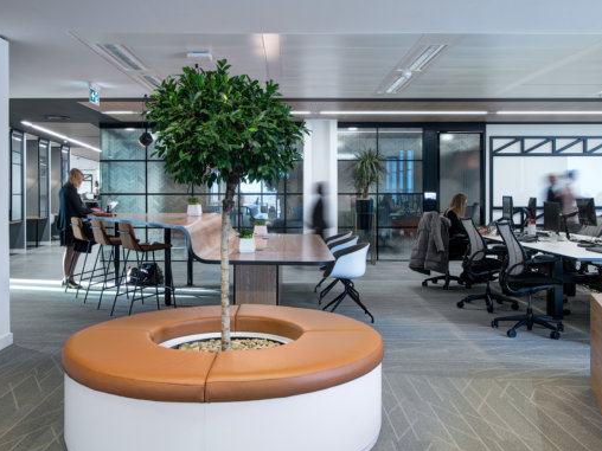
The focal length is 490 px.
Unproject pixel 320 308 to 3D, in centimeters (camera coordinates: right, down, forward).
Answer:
(23, 97, 588)

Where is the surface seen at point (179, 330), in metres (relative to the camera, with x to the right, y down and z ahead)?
(-0.75, 0.64, 3.04)

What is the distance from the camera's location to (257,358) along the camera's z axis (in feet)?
7.85

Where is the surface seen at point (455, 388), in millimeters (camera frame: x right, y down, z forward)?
(1098, 1157, 3584)

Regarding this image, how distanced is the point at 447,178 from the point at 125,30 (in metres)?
8.36

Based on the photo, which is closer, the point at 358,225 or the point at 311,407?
the point at 311,407

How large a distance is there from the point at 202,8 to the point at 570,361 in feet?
13.8

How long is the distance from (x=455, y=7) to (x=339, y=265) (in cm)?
267

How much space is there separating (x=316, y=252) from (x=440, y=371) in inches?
59.1

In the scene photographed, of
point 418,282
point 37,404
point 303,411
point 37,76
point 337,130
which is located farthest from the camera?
point 337,130

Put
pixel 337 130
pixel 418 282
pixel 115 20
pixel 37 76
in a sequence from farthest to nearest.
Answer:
pixel 337 130 → pixel 418 282 → pixel 37 76 → pixel 115 20

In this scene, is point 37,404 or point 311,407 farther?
point 37,404

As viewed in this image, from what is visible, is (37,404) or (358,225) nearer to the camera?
(37,404)

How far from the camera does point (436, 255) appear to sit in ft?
22.6

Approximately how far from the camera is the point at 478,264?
641 cm

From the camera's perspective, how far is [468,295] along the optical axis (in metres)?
6.93

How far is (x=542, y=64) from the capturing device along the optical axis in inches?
231

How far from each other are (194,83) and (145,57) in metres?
3.39

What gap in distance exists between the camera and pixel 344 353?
8.16 ft

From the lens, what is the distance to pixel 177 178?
8.31ft

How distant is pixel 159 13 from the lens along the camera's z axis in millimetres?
3941

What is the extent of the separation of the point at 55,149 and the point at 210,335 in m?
13.8

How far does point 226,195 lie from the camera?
2.64 m
